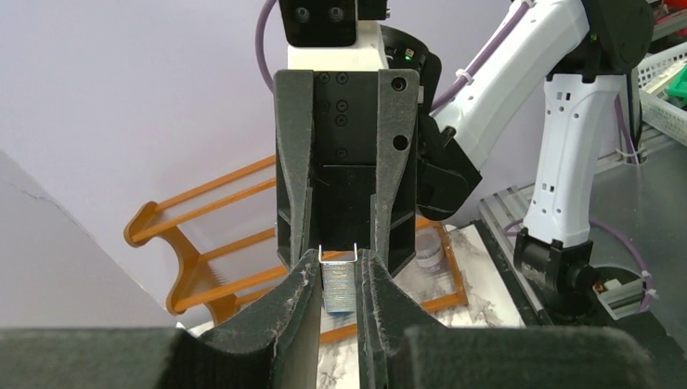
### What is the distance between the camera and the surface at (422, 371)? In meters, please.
Approx. 0.032 meters.

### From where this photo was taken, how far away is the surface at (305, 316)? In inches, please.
Approx. 3.5 inches.

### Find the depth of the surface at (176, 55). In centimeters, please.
Approx. 67.1 centimeters.

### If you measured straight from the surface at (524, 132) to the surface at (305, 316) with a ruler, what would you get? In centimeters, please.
Approx. 76.8 centimeters.

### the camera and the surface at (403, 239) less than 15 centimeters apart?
No.

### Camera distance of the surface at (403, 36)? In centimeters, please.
Approx. 29.0 centimeters.

